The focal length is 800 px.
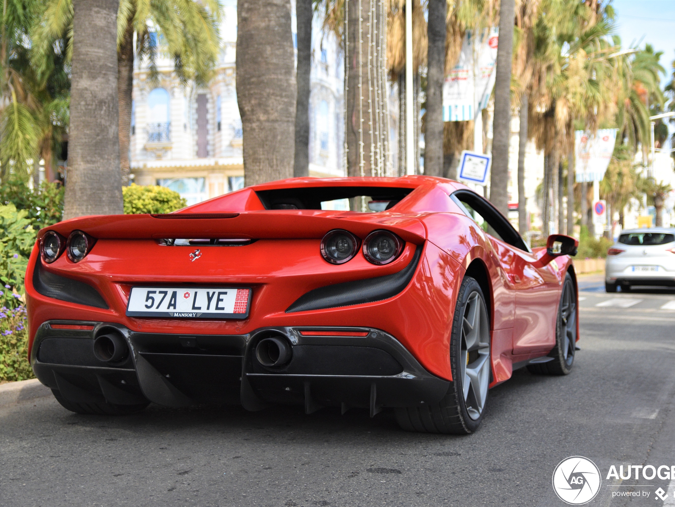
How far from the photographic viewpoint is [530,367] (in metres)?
6.30

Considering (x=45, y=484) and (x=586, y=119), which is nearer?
(x=45, y=484)

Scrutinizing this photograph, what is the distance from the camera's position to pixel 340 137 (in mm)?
40879

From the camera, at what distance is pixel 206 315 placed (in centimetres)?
354

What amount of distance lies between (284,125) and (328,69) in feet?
107

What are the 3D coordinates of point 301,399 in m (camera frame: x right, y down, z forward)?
(-0.16, 0.66, 3.60)

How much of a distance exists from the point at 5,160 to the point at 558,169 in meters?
26.4

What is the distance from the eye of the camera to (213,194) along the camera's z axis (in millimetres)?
38178

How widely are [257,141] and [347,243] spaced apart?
4941 mm

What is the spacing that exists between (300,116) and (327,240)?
49.4ft

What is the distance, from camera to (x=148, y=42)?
25.7 meters

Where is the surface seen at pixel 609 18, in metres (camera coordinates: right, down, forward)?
(11.85, -10.23, 34.72)

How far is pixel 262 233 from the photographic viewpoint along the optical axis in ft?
11.7

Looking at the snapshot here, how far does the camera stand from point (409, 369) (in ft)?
11.4

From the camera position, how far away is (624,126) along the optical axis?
48.5m

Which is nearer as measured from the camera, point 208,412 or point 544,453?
point 544,453

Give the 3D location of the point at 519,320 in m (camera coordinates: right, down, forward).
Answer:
(1.12, 0.41, 4.93)

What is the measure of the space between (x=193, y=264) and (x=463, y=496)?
1528 millimetres

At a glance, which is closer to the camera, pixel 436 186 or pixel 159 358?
pixel 159 358

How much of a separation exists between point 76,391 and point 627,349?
5.93 meters

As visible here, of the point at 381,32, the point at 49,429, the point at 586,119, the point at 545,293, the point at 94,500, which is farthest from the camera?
the point at 586,119

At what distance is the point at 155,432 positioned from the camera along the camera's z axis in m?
4.17

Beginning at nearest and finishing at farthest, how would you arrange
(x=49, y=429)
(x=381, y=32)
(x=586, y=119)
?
(x=49, y=429)
(x=381, y=32)
(x=586, y=119)
